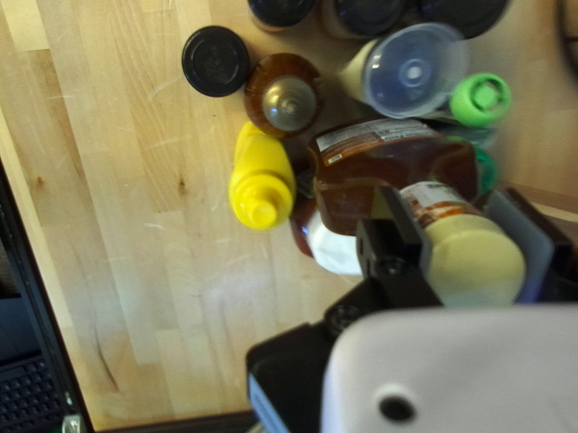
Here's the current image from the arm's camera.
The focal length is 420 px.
Please tell me the depth of the amber bottle located at (285, 104) as seen from the camera. A rough figure will do.
=> ~24 cm
Locate a large brown bottle with one point.
=> (391, 173)
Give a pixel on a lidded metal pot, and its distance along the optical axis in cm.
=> I'd need a view that shows the lidded metal pot, and this one doesn't.
Distance of the point at (439, 75) from the lens? A rough figure will do.
=> ~26 cm
